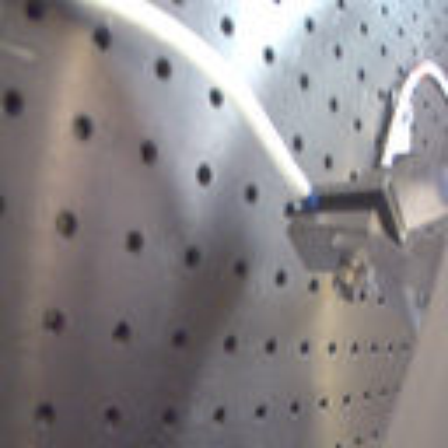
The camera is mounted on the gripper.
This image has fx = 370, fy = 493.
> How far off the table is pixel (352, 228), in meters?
0.058 m.
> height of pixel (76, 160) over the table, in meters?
0.000 m.
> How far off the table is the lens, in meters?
0.121 m.
